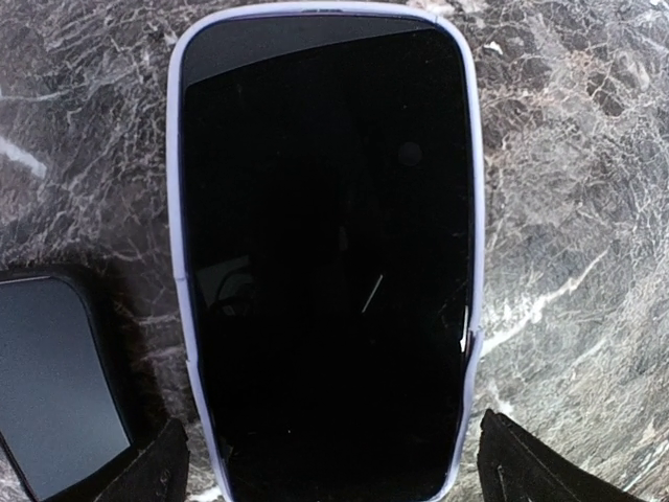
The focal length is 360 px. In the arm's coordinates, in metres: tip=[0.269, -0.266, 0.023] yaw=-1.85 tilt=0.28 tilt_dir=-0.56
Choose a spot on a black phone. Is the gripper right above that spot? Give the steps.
Black phone: pixel (326, 166)
Spot straight below the gripper: (334, 438)
Error right in the image ≈ -0.002 m
Error up in the image ≈ 0.074 m
Image right, in the arm's axes = (cos(yaw), sin(yaw)) = (cos(-1.85), sin(-1.85)) = (-0.276, -0.961)
Image up, in the arm's axes = (-sin(yaw), cos(yaw)) = (0.961, -0.276)
Move = error right × image right + error up × image up = -0.002 × (-0.276, -0.961) + 0.074 × (0.961, -0.276) = (0.072, -0.019) m
New position = tip + move = (0.269, -0.266) + (0.072, -0.019) = (0.341, -0.285) m
Distance to move = √(0.072² + (-0.019)²) = 0.074 m
Lined up (within 0.02 m)? 0.074 ≥ 0.02, so no
